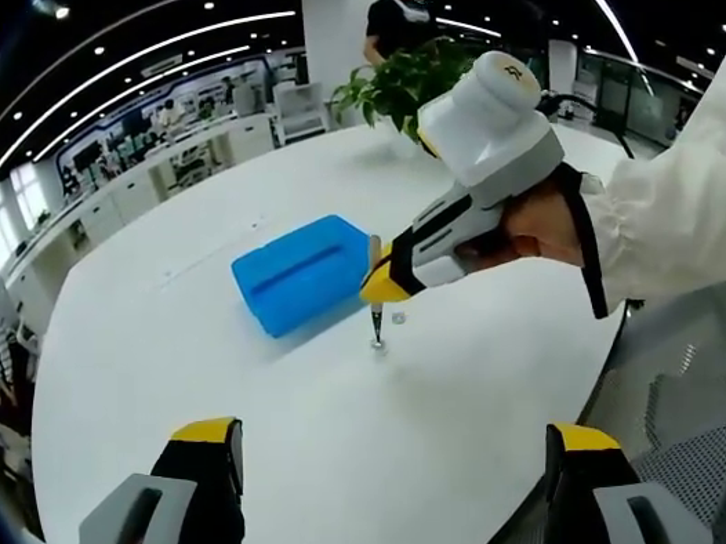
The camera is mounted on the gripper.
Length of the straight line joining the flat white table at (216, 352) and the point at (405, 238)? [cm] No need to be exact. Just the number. 27
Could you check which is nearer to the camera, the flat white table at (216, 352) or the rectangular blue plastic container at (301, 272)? flat white table
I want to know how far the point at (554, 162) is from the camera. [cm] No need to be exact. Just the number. 13
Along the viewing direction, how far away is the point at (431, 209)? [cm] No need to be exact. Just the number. 22
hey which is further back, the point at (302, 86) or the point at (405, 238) point at (302, 86)
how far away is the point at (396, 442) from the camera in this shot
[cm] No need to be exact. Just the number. 22
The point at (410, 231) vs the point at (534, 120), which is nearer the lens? point at (534, 120)
